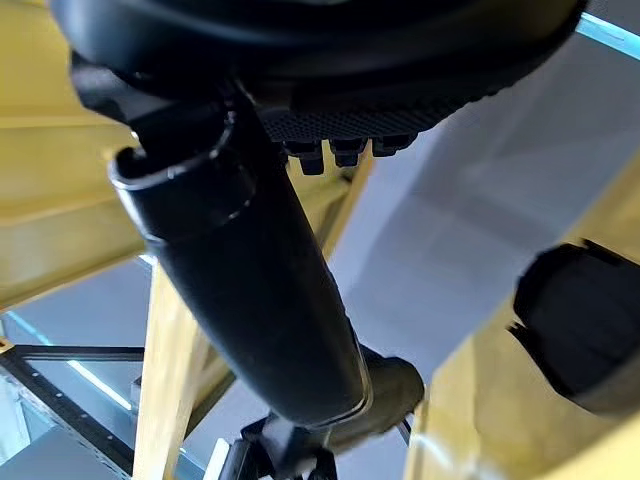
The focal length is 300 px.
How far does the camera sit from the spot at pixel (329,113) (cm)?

6.3 cm.

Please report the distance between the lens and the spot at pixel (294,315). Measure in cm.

6.6 cm.

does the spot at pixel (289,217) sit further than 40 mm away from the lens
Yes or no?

Yes.

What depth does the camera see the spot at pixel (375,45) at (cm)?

4.8 cm.

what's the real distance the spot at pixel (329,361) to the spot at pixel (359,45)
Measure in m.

0.066 m.

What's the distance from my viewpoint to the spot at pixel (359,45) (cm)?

4.8 cm.

